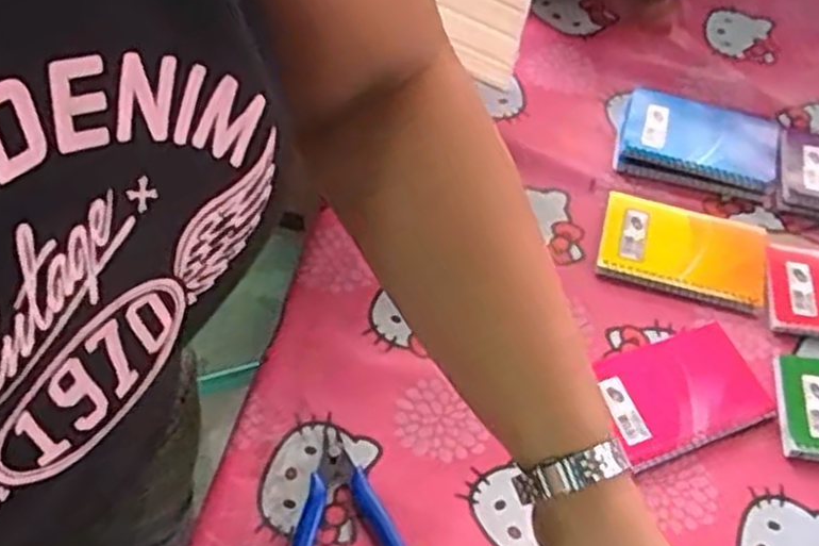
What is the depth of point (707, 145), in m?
0.74
